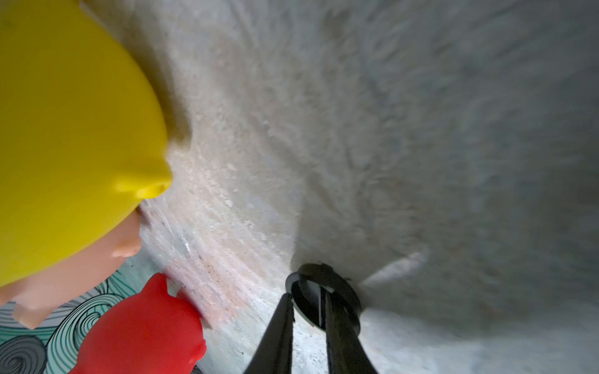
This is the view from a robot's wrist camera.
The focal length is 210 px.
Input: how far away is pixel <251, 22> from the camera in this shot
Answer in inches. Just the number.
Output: 2.5
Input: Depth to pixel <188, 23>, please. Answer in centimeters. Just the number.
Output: 7.4
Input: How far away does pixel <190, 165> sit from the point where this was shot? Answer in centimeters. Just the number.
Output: 11.3
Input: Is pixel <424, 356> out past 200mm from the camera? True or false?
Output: False
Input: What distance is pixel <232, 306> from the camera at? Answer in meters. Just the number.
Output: 0.182
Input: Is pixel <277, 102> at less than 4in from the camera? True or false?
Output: True
